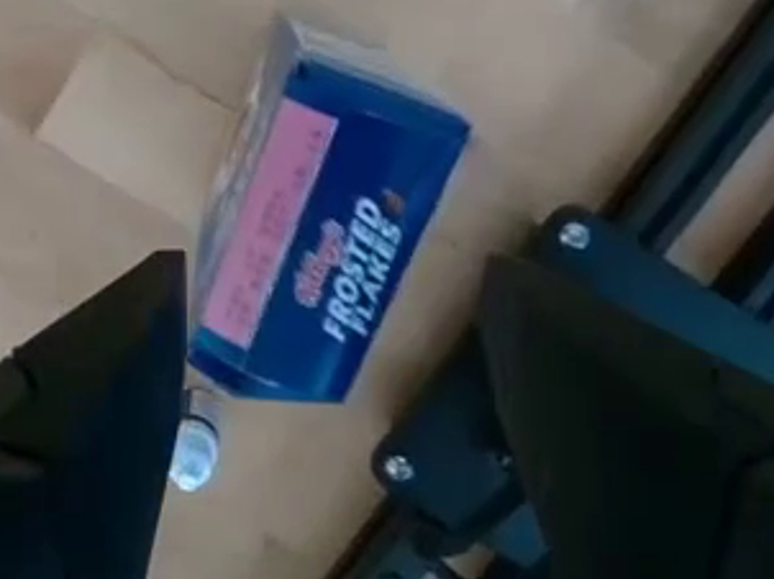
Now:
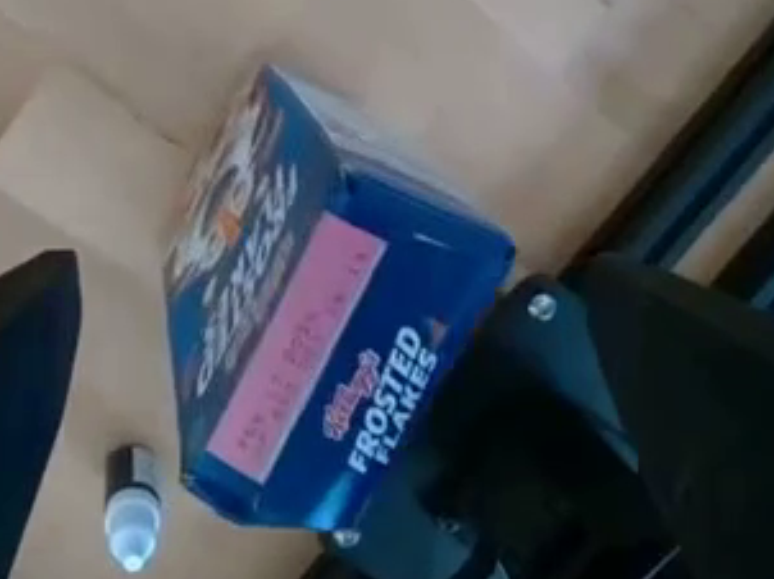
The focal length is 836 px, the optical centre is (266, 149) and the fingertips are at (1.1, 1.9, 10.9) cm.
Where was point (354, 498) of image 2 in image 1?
[342, 369]
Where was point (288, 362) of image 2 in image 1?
[261, 236]
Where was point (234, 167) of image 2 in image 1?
[249, 104]
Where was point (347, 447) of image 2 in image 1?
[321, 313]
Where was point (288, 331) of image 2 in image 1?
[259, 208]
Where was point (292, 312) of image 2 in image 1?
[262, 191]
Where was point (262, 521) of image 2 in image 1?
[257, 393]
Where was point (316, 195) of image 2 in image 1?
[280, 89]
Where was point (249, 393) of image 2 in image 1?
[231, 267]
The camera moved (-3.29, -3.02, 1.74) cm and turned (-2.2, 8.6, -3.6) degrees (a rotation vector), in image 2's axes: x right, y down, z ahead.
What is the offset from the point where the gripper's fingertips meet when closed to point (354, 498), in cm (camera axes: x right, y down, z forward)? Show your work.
Match in image 1: (342, 369)
Lens distortion: small
Corrected for the turn = (342, 369) rotated by (2.2, -8.6, 3.6) degrees = (203, 335)
Shift in y = 335 - 498 = -163 px
Pixels from centre = 335 - 149 = 186 px
Depth = (focal length * move down - pixels from centre * move ahead) / shift = (836 * (-3.02) - 186 * 1.74) / (-163) = (-2524.72 - 323.64) / (-163) = -2848.36 / (-163) = 17.5 cm
Right of the camera = (x - centre x) * depth / focal length = (354 - 266) * 17.5 / 836 = 1.8 cm
Down from the camera = (y - centre y) * depth / focal length = (498 - 149) * 17.5 / 836 = 7.3 cm
Offset = (right, down, depth) - fingertips = (1.8, 7.3, 17.5) - (1.1, 1.9, 10.9) = (0.7, 5.4, 6.6) cm
If I closed now, would that point be between the fingertips? no
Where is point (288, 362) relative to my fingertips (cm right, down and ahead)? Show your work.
Match in image 1: (261, 236)
Lens distortion: small
Corrected for the turn = (261, 236) rotated by (2.2, -8.6, 3.6) degrees = (130, 200)
Shift in y = 200 - 362 = -162 px
Pixels from centre = 200 - 149 = 51 px
Depth = (focal length * move down - pixels from centre * move ahead) / shift = (836 * (-3.02) - 51 * 1.74) / (-162) = (-2524.72 - 88.74) / (-162) = -2613.46 / (-162) = 16.1 cm
Right of the camera = (x - centre x) * depth / focal length = (288 - 266) * 16.1 / 836 = 0.4 cm
Down from the camera = (y - centre y) * depth / focal length = (362 - 149) * 16.1 / 836 = 4.1 cm
Offset = (right, down, depth) - fingertips = (0.4, 4.1, 16.1) - (1.1, 1.9, 10.9) = (-0.7, 2.2, 5.2) cm
If I closed now, would that point be between the fingertips? no
